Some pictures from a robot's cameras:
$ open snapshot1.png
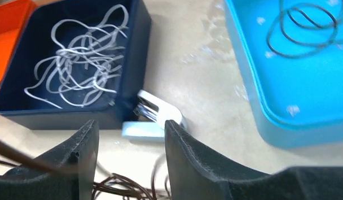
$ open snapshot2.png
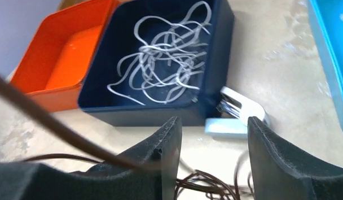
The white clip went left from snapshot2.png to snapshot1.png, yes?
yes
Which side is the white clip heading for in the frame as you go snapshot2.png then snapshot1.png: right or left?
left
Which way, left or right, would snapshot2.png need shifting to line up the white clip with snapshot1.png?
left
